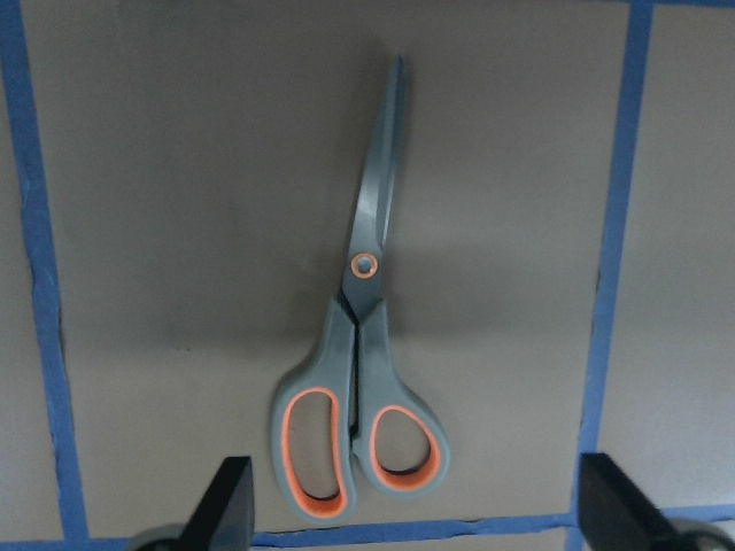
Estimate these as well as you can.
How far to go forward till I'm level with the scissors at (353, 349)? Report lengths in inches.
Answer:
The approach depth from the fingertips to the scissors at (353, 349) is about 2.5 inches.
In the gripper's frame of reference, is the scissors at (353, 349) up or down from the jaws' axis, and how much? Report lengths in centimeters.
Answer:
The gripper's vertical error to the scissors at (353, 349), expressed in its own frame, is 2.1 centimeters up.
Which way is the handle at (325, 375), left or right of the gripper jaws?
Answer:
To reach the handle at (325, 375), the hand has to go left.
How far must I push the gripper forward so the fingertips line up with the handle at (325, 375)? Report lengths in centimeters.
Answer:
Looking down the gripper's axis, the fingertips are behind the handle at (325, 375) by 6.2 centimeters.
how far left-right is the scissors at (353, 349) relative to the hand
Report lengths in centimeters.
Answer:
The side-to-side move that centers the gripper on the scissors at (353, 349) is 2.0 centimeters left.
